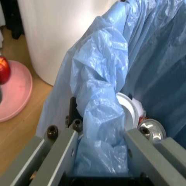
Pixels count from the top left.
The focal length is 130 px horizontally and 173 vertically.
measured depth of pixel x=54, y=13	0.317 m
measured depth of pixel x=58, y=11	0.313 m
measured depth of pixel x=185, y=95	0.219 m
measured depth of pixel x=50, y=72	0.455 m
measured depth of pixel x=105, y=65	0.113 m
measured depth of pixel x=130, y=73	0.243 m
